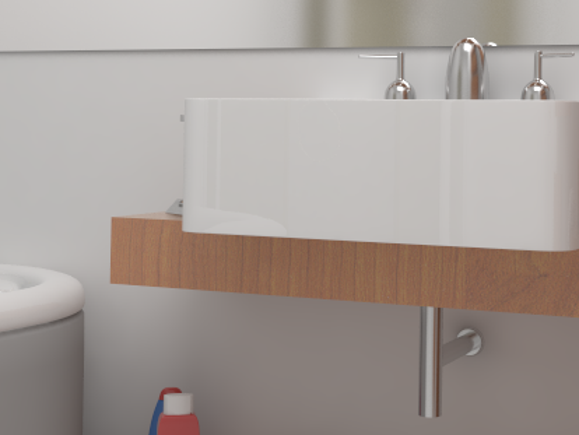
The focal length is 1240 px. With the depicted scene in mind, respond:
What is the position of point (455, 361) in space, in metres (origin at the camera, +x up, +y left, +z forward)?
(-0.28, -0.32, 2.42)

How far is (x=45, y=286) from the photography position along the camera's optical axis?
8.01 ft

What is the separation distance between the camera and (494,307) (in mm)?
2011

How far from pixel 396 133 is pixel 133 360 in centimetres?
110

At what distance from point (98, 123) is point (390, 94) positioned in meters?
0.74

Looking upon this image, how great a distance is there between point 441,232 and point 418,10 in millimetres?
705

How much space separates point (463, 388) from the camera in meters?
2.42

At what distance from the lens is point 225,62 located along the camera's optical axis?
8.55 feet

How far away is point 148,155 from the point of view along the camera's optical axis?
2701 mm

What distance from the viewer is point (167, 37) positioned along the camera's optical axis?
2.65 metres

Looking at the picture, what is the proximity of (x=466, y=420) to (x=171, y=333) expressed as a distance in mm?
671

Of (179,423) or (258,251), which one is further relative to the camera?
(179,423)

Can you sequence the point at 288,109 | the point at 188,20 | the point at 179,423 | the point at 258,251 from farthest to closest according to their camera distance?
the point at 188,20 > the point at 179,423 > the point at 258,251 > the point at 288,109

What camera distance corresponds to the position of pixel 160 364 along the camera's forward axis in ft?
8.91

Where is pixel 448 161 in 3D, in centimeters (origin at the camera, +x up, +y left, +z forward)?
(8, -24, 183)

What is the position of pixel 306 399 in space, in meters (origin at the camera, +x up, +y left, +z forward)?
(-0.37, -0.04, 2.57)

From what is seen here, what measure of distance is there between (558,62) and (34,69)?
120 centimetres

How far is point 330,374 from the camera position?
254cm

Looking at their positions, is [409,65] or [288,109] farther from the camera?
[409,65]

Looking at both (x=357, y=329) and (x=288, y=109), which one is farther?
(x=357, y=329)

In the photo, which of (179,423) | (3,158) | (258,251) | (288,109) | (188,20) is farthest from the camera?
(3,158)

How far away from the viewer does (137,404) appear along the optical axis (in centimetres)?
275

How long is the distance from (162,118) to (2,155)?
433 millimetres
